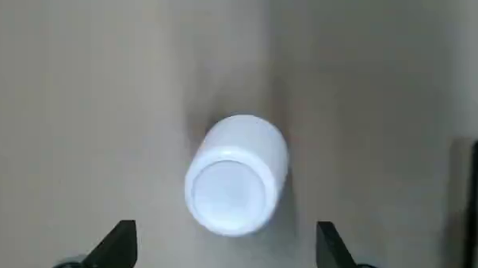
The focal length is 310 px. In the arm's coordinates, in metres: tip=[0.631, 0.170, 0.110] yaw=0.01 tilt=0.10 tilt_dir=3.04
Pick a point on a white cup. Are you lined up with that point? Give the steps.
White cup: pixel (235, 178)
Where the gripper would land: (235, 207)
Offset right in the picture: about 0.000 m
Offset up in the picture: about 0.018 m
Picture right, in the arm's axes = (cos(yaw), sin(yaw)) = (cos(0.01), sin(0.01)) = (1.000, 0.010)
Picture up, in the arm's axes = (-sin(yaw), cos(yaw)) = (-0.010, 1.000)
Move = offset right * picture right + offset up * picture up = 0.000 * (1.000, 0.010) + 0.018 * (-0.010, 1.000) = (0.000, 0.018) m
New position = tip + move = (0.631, 0.170) + (0.000, 0.018) = (0.631, 0.188) m
Length of the move = sqrt(0.000^2 + 0.018^2) = 0.018 m
Lined up (within 0.02 m)? 0.018 < 0.02, so yes
